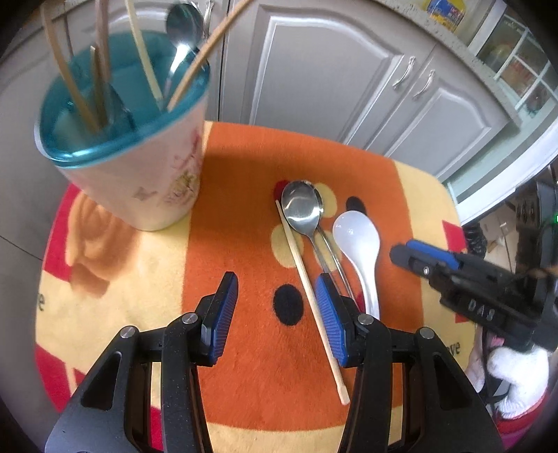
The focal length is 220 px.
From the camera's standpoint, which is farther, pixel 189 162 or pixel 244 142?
pixel 244 142

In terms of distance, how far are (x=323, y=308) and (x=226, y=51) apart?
0.507 metres

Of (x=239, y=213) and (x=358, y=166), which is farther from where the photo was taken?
(x=358, y=166)

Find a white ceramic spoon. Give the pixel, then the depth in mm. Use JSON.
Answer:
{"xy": [356, 237], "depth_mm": 207}

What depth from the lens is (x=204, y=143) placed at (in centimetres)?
22.4

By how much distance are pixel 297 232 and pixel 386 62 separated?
46.3cm

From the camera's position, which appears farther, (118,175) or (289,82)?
(289,82)

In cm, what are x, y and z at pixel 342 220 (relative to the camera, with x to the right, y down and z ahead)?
(6.7, -0.8, 21.2)

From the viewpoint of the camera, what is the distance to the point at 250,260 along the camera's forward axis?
7.21 inches

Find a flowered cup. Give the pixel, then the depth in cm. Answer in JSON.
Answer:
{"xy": [153, 174], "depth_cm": 10.4}

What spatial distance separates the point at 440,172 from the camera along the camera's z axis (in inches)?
25.81

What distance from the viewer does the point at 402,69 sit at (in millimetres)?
334

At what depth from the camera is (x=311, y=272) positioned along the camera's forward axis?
0.190 meters

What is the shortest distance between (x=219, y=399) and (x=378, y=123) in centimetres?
66.8

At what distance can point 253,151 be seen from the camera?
23.1 cm

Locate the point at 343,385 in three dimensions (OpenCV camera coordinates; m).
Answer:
(0.061, 0.143, 0.150)

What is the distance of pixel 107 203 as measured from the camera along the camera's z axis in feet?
0.363

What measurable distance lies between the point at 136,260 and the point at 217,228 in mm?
81

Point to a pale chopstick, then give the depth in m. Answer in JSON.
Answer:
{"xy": [307, 289], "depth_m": 0.180}

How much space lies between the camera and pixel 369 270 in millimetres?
189
